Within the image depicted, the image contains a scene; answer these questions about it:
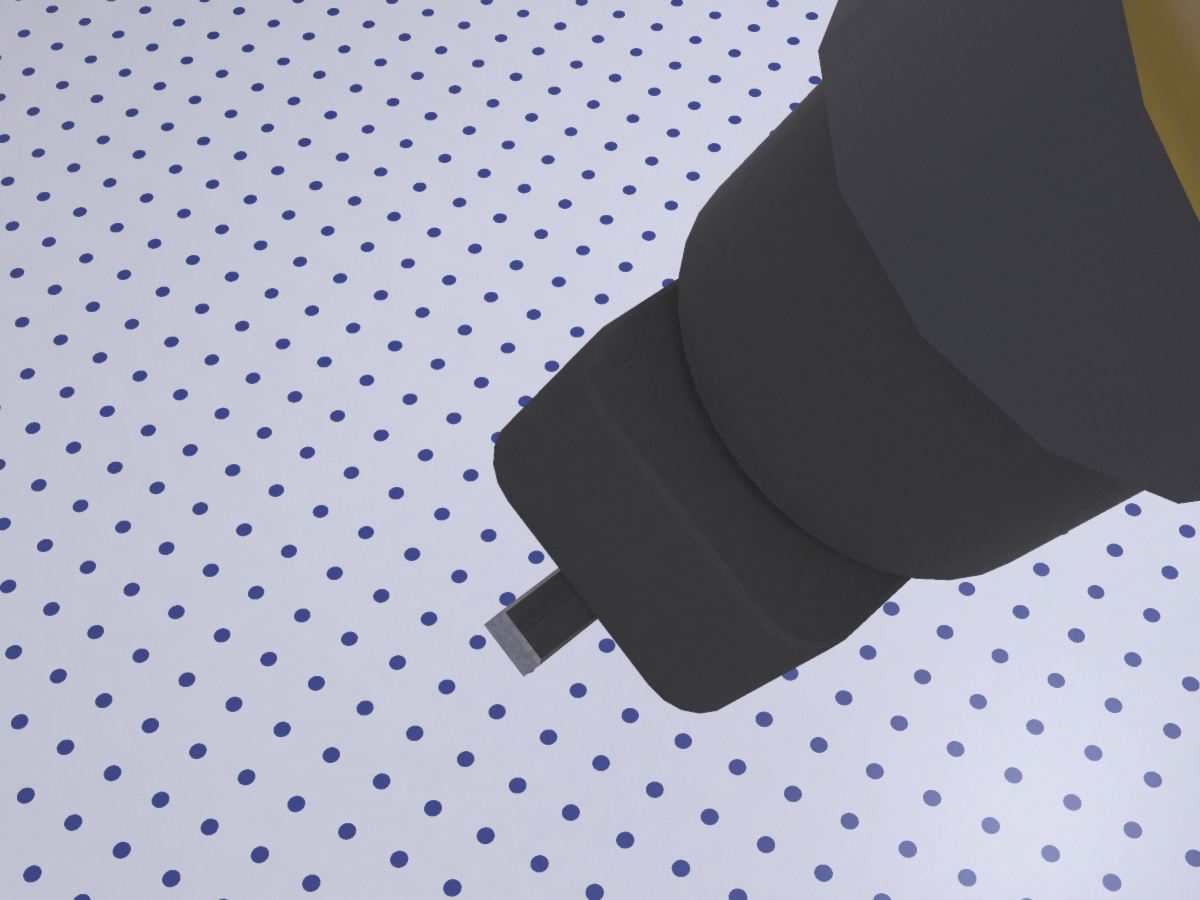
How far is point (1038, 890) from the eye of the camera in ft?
4.962

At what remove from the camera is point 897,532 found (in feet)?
0.664

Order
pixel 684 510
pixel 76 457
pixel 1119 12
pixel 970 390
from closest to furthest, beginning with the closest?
pixel 1119 12 → pixel 970 390 → pixel 684 510 → pixel 76 457

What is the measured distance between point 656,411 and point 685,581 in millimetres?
21

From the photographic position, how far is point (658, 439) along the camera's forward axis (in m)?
0.208

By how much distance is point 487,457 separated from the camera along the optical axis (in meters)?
1.821

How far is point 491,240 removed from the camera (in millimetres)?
2016

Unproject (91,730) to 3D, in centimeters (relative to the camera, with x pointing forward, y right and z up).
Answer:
(163.3, -48.7, -26.9)

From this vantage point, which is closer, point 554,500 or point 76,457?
point 554,500

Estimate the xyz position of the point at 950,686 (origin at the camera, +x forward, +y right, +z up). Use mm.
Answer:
(1639, 337, -227)

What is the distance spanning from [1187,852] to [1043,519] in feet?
4.785

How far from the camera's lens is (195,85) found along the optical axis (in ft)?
7.212

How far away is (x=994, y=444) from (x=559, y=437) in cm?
5.6

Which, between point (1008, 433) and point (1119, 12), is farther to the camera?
point (1008, 433)

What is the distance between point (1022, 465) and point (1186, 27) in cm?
7.0

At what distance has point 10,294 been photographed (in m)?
1.982

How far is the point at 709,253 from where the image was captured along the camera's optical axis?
20.9 centimetres

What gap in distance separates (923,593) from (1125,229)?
1.588 metres

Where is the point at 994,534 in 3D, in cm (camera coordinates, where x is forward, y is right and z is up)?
(20.1, 4.6, -1.0)

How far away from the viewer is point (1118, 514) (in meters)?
1.756

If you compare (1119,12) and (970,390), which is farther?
(970,390)

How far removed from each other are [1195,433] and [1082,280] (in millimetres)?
22

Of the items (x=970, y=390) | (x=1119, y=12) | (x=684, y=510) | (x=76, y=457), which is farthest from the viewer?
(x=76, y=457)
